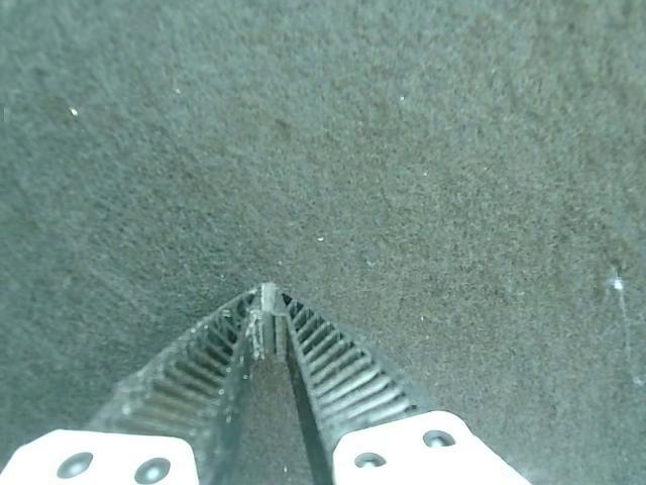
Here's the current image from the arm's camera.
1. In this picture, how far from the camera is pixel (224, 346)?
10.2 cm
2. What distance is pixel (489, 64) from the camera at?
16.0 cm
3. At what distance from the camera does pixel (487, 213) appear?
16.5 cm
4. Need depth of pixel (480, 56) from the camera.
15.9 cm
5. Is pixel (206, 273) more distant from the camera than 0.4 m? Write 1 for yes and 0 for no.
0
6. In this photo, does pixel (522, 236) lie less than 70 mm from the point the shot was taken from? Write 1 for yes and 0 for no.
0
